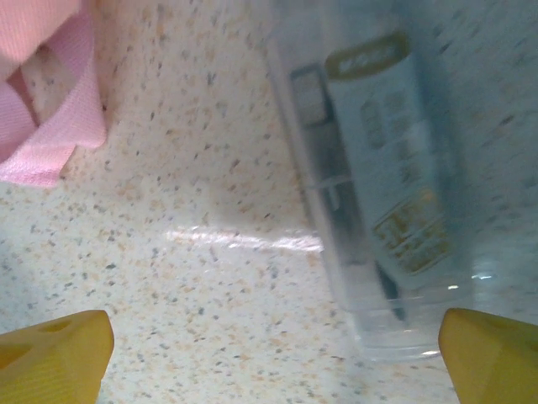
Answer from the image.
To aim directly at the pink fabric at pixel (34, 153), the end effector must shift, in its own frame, up.
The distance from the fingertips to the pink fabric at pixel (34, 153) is 109 millimetres.
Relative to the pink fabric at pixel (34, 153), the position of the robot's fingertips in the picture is lower.
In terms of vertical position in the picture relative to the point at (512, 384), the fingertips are further up.
